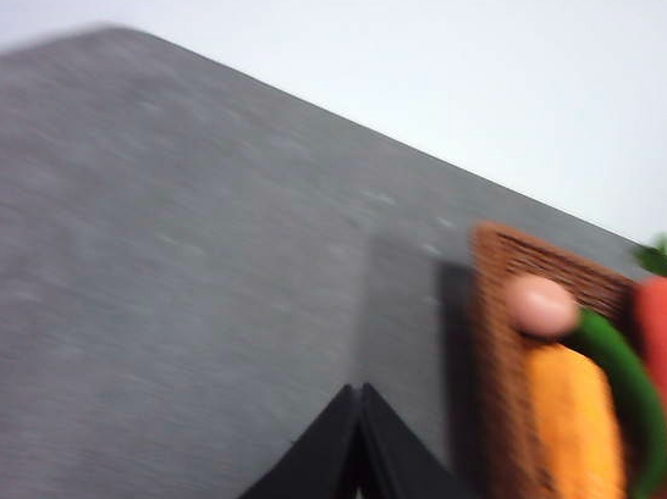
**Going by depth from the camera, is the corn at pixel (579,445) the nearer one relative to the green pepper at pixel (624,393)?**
yes

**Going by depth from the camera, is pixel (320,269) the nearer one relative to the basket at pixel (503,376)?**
no

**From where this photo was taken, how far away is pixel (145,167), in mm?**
425 millimeters

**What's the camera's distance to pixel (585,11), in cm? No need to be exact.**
63 centimeters

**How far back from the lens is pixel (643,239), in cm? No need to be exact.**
75 centimeters

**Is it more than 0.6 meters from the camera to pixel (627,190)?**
yes

